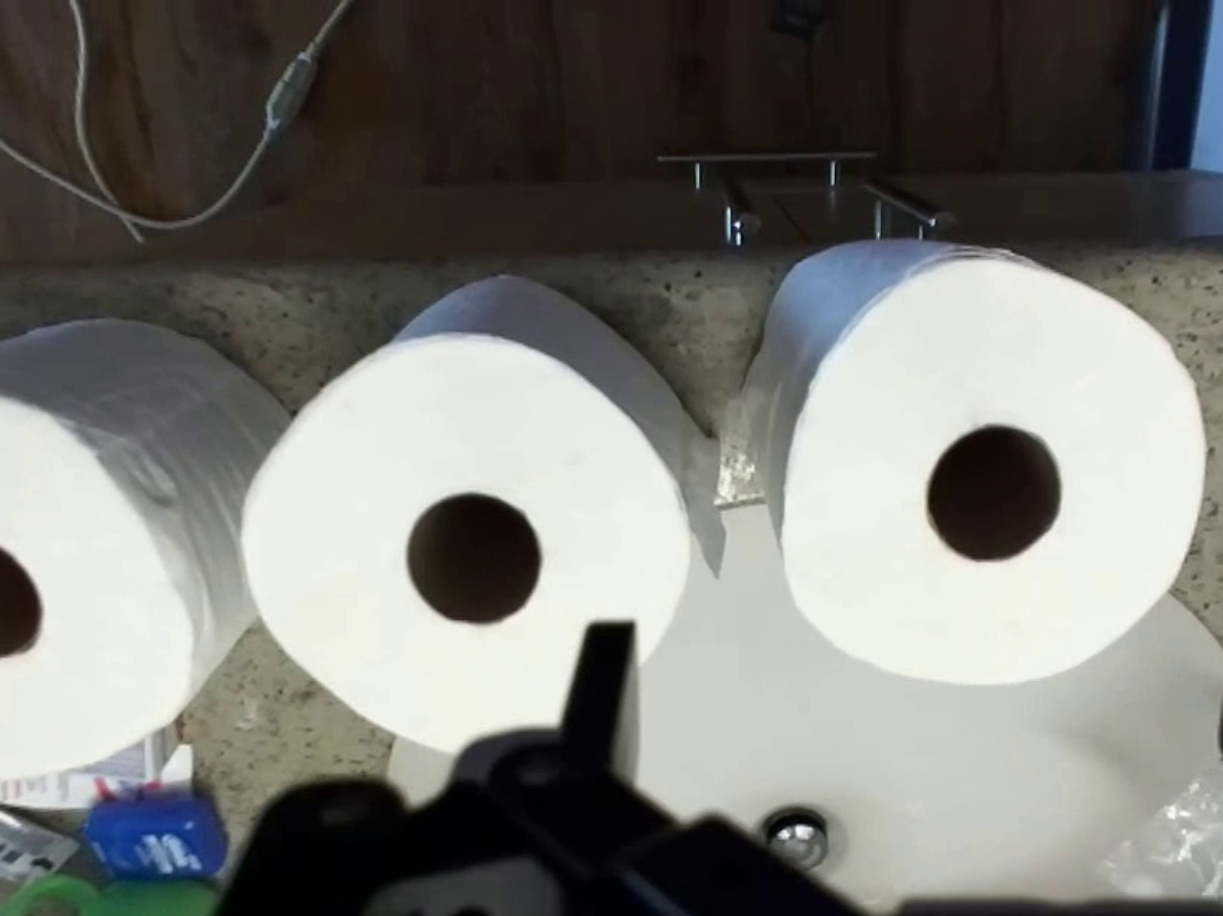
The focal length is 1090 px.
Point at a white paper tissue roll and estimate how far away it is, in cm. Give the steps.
Pixel: (969, 396)
Opposite edges: (941, 680), (997, 252)
Span in the image = √((997 - 941)² + (680 - 252)²) = 432 px
True span ≈ 13.5 cm
Depth = focal length × true span / span in the image = 1090 × 13.5 / 432 = 34.1 cm
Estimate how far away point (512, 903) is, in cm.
11.5
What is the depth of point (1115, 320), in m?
0.309
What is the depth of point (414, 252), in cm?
42.0
